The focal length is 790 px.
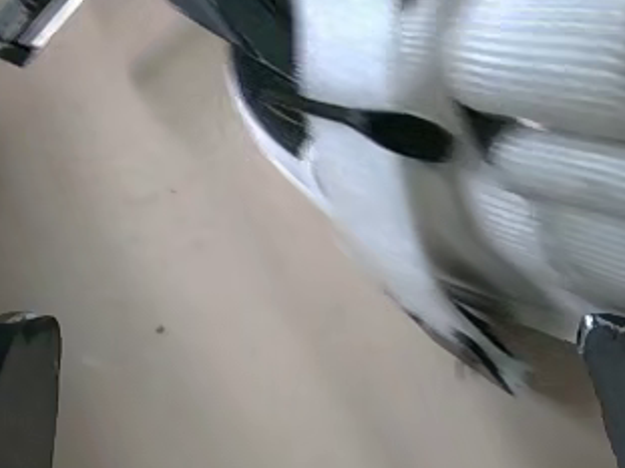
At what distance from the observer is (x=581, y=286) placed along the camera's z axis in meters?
0.099

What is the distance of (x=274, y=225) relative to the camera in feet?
0.621

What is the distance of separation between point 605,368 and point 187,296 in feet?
0.378

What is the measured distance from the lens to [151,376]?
0.185 meters

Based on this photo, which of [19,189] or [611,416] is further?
[19,189]

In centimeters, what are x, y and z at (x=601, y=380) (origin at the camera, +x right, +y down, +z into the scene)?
(3.5, 1.8, 9.7)

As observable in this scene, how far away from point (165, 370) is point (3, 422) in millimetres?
114

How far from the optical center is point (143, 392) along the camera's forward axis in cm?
18.4

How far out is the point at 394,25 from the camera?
0.304 ft

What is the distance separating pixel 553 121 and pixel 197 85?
0.501 feet

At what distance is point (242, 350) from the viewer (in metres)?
0.177

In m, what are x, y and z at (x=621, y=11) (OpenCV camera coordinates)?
(0.027, -0.019, 0.071)

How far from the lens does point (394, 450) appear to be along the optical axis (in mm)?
154

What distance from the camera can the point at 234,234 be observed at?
0.635ft

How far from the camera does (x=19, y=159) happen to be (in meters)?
0.239

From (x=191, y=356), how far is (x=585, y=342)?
10.3 cm

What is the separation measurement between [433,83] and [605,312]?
3.7 centimetres

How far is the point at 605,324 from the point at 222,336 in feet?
0.334

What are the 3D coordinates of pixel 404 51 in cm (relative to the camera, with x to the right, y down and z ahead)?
(1.0, -2.1, 9.2)
